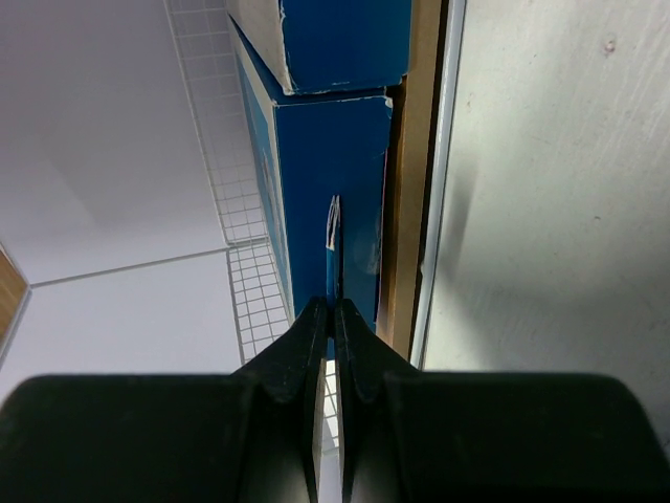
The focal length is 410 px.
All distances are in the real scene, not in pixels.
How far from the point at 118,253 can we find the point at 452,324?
31.2 cm

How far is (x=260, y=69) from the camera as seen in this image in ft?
0.462

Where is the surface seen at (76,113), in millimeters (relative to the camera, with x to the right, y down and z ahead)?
(-178, -95, 283)

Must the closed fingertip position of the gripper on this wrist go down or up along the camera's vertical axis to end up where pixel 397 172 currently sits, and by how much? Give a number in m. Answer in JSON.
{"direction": "up", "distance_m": 0.044}

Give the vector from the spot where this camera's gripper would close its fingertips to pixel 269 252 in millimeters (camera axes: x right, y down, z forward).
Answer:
(-50, -17, 196)

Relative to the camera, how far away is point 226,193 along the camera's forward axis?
0.330 meters

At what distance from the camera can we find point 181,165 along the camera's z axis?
32.1 centimetres

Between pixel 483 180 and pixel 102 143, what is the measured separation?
0.288 m

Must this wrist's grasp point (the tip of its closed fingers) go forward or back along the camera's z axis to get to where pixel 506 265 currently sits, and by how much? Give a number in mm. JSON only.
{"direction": "back", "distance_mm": 40}

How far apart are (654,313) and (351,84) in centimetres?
8.3

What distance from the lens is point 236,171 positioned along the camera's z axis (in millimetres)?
322

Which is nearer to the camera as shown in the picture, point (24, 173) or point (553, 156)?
point (553, 156)

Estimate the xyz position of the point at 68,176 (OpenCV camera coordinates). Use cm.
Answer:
(-20.0, -5.6, 30.8)

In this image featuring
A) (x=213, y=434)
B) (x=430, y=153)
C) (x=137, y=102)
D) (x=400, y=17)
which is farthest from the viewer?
(x=137, y=102)

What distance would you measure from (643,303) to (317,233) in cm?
8.9

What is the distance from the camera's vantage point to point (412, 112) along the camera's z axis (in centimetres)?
11.8

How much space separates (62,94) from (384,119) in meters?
0.262

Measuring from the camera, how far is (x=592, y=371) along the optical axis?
0.088 metres

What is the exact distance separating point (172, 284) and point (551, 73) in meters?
0.317

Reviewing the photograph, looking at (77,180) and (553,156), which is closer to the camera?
(553,156)

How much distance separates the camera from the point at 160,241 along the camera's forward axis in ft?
1.175

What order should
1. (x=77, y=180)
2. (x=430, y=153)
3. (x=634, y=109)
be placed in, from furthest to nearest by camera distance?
(x=77, y=180)
(x=430, y=153)
(x=634, y=109)

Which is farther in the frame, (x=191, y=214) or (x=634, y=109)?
(x=191, y=214)

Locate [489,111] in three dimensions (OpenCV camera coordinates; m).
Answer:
(0.039, -0.035, 0.102)

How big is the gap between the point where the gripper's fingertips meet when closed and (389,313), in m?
0.036

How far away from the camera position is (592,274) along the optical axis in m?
0.082

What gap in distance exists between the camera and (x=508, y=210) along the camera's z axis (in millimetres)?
104
